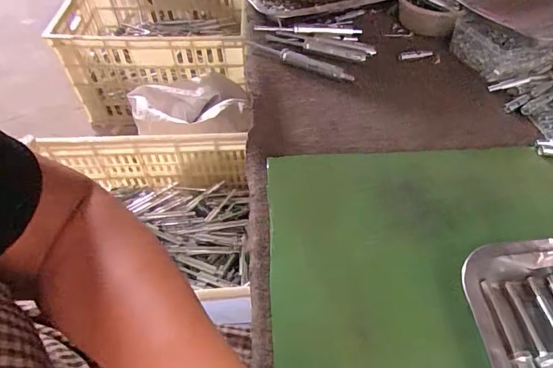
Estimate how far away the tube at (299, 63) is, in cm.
54.1
